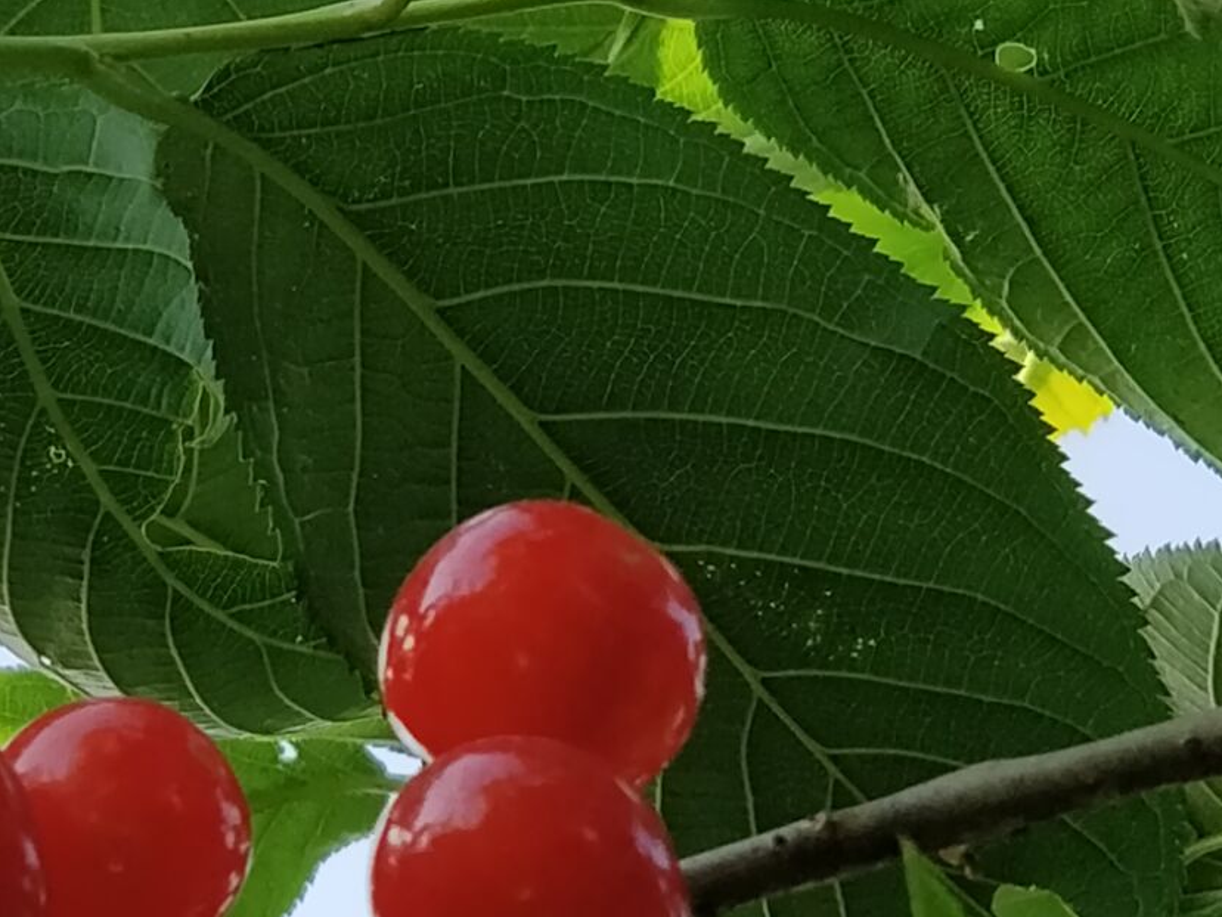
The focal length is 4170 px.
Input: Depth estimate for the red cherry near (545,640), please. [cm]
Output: 23.7 centimetres
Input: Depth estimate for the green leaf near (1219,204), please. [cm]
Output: 28.5 centimetres
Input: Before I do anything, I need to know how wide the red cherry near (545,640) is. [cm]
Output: 1.9 centimetres
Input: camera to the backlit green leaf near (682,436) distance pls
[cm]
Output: 27.8 centimetres
